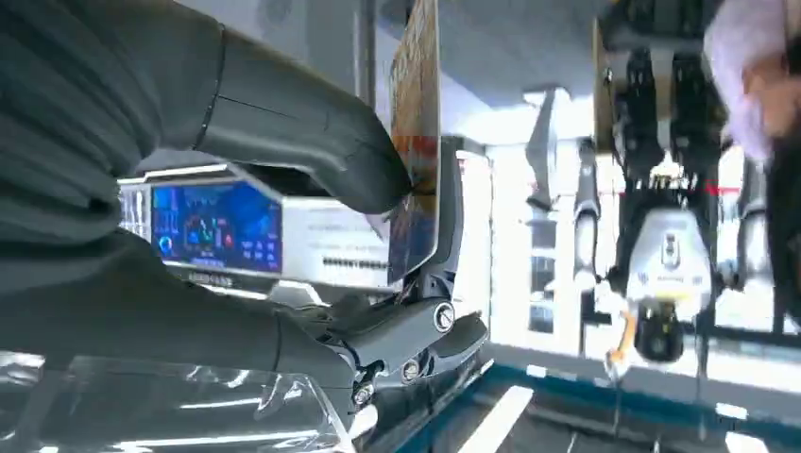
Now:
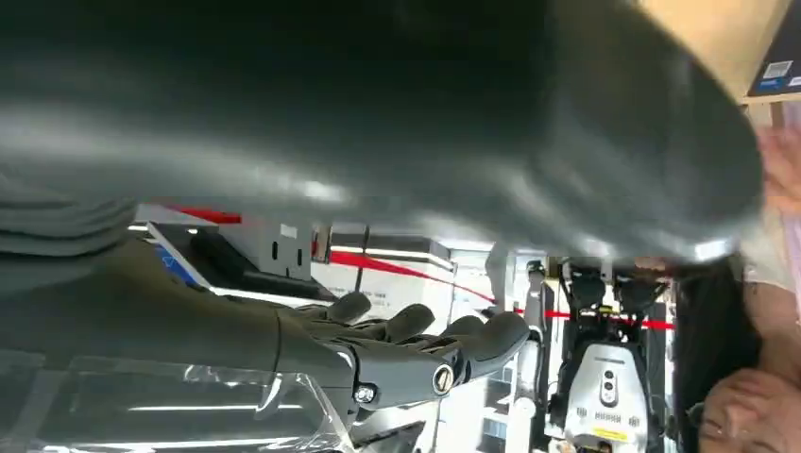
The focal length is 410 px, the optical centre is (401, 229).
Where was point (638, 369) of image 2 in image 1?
[700, 231]
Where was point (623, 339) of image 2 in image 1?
[684, 203]
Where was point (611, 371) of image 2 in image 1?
[672, 235]
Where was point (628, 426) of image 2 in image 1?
[691, 284]
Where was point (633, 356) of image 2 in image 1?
[695, 219]
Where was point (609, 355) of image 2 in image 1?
[670, 221]
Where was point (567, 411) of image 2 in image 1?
[628, 279]
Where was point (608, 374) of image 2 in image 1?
[669, 238]
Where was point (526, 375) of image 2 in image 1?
[583, 251]
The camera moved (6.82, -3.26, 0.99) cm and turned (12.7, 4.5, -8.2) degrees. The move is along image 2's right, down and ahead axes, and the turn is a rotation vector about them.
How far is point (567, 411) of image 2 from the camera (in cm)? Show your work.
In image 1: (628, 279)
Lens distortion: small
With the camera's turn undone = (628, 279) rotated by (-12.7, -4.5, 8.2) degrees = (584, 402)
Parallax in x = 584 − 567 = 17 px
Pixels from centre = 584 − 401 = 183 px
Depth = (focal length × move right − pixels from centre × move ahead) / parallax = (410 × 6.82 − 183 × 0.99) / 17 = (2796.2 − 181.17) / 17 = 2615.03 / 17 = 153.8 cm
